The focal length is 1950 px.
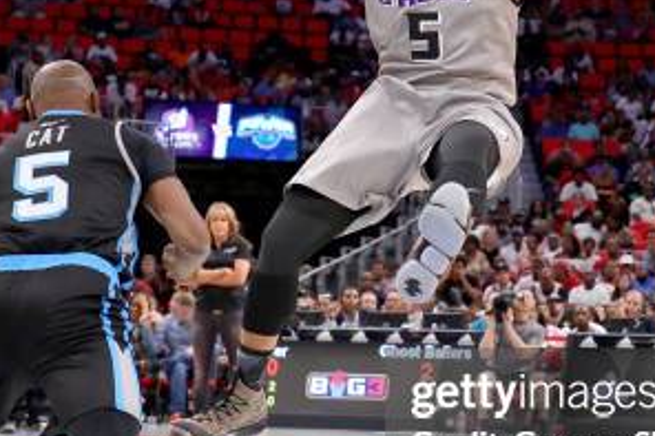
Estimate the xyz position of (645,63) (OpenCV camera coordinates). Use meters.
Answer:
(4.85, -2.36, 30.08)

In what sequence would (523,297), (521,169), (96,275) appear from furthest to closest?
1. (521,169)
2. (523,297)
3. (96,275)

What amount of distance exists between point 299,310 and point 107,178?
10913mm

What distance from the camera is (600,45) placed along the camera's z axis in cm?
3057

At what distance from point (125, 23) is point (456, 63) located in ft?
76.8

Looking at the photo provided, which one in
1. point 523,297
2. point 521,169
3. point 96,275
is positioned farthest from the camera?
point 521,169

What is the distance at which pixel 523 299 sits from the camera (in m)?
15.6

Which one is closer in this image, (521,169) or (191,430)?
(191,430)

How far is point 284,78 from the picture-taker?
27.8 metres

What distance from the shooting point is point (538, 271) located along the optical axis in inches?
767

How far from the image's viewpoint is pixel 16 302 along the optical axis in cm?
552

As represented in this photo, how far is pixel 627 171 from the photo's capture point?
25.6 m

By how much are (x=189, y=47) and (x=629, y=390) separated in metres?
16.0

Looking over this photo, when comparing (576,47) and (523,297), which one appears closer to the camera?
(523,297)

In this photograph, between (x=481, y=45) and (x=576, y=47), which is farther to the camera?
(x=576, y=47)

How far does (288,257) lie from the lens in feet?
20.1

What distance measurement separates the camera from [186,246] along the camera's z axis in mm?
5579

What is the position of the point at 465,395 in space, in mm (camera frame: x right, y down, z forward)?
(1024, 1311, 14484)

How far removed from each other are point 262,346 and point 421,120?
2.93 ft

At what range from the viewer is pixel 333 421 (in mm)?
16225

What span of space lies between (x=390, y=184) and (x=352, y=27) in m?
24.2

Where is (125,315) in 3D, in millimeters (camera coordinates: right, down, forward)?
(-595, 286, 5725)

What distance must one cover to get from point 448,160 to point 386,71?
583 millimetres
